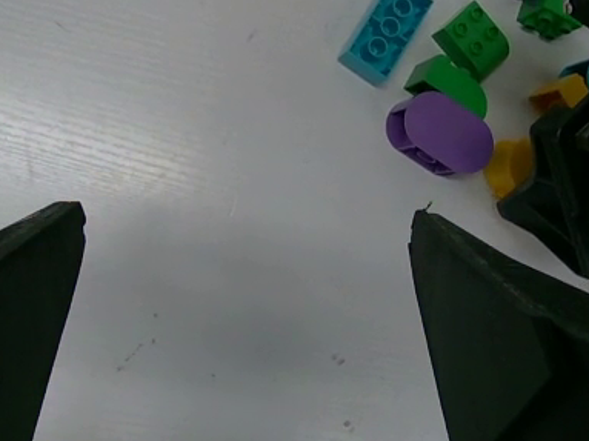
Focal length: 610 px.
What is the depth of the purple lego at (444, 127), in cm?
38.7
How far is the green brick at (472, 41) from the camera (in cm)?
41.3
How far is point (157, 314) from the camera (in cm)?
36.0
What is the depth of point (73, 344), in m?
0.349
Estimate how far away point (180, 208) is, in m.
0.368
